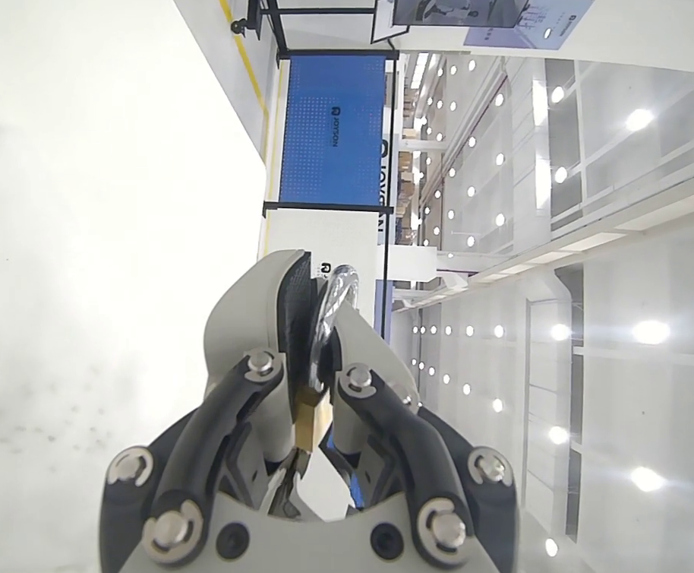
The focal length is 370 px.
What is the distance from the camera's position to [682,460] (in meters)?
4.425

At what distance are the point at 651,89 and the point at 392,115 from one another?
4522 mm

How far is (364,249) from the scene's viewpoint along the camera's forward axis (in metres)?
3.202

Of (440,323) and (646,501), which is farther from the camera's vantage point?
(440,323)

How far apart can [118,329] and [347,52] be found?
3.748 meters

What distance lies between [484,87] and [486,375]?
5327 mm

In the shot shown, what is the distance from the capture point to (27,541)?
19.9 centimetres

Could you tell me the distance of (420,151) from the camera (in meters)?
7.693

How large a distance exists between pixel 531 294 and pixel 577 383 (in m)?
1.587

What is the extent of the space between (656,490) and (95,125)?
6444 mm

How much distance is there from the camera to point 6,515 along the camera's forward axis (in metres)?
0.183

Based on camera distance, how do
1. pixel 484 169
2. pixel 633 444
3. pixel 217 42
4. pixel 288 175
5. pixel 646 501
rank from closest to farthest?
pixel 217 42
pixel 288 175
pixel 646 501
pixel 633 444
pixel 484 169

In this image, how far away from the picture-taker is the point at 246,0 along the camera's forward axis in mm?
2401

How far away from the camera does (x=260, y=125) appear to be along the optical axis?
9.623ft

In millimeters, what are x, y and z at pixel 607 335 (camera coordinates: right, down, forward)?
(3891, 732, 5576)

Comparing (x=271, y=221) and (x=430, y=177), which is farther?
(x=430, y=177)

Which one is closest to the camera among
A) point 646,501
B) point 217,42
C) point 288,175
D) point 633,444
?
point 217,42

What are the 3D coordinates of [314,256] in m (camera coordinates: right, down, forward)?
(-0.288, -0.267, 3.232)

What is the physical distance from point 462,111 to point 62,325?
8.115 m

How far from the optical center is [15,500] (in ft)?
0.620

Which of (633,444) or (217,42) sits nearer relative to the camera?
(217,42)

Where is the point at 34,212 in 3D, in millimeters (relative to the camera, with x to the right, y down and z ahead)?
(-180, -43, 190)

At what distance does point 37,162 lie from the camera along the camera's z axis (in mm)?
188
